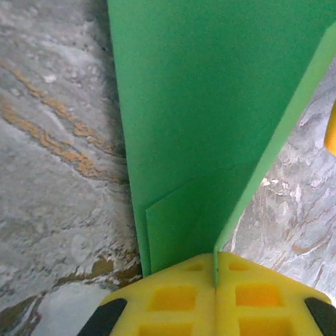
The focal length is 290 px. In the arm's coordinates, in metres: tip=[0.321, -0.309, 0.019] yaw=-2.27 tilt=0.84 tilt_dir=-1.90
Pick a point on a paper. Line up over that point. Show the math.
Paper: pixel (206, 96)
Where the gripper would land: (204, 264)
Error right in the image ≈ -0.007 m
Error up in the image ≈ 0.055 m
Image right, in the arm's axes = (cos(yaw), sin(yaw)) = (cos(-2.27), sin(-2.27)) = (-0.644, -0.765)
Image up, in the arm's axes = (-sin(yaw), cos(yaw)) = (0.765, -0.644)
Move = error right × image right + error up × image up = -0.007 × (-0.644, -0.765) + 0.055 × (0.765, -0.644) = (0.047, -0.030) m
Goal = tip + move = (0.321, -0.309) + (0.047, -0.030) = (0.368, -0.339) m
Length of the move = √(0.047² + (-0.030)²) = 0.056 m
Lined up already (within 0.02 m)? 0.056 ≥ 0.02, so no
